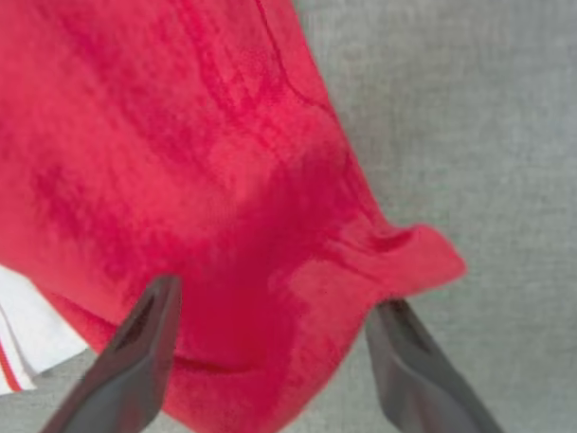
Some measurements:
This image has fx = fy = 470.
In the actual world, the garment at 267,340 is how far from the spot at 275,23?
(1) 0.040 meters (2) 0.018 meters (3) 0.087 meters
(3)
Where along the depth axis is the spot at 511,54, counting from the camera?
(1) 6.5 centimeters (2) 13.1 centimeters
(2)
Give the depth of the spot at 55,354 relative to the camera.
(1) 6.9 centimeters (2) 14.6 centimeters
(2)
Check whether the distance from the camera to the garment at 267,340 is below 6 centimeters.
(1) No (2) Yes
(1)
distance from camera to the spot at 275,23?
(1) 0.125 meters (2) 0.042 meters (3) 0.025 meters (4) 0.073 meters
(1)
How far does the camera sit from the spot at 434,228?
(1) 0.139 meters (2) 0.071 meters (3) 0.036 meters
(1)
